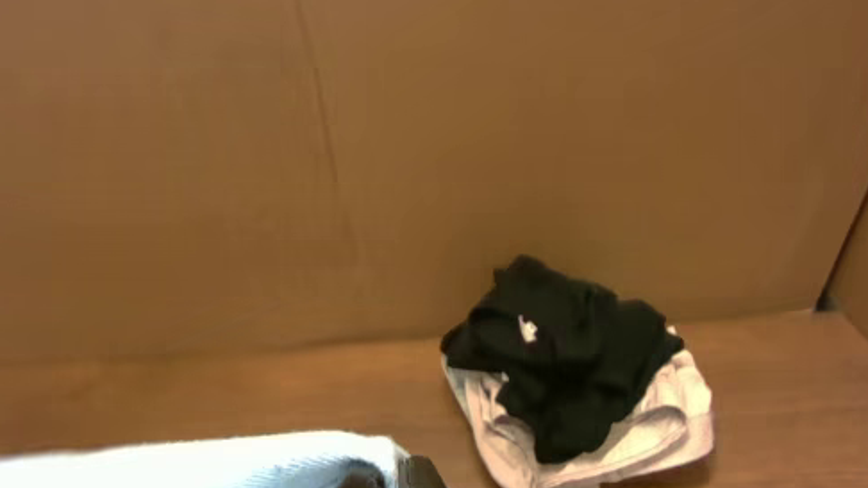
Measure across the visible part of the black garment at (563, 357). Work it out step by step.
Real size ≈ 19.7 cm
Edges: (486, 295), (629, 411)
Size in pixels = √((629 - 486)² + (411 - 295)²) = 184 px
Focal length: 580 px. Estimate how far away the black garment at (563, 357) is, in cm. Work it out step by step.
Distance = focal length · real size / size in pixels = 580 · 19.7 / 184 = 62.1 cm
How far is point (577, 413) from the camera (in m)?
0.593
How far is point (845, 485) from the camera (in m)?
0.606
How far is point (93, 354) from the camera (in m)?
0.916
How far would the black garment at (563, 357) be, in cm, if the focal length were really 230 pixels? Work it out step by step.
Distance = focal length · real size / size in pixels = 230 · 19.7 / 184 = 24.6 cm
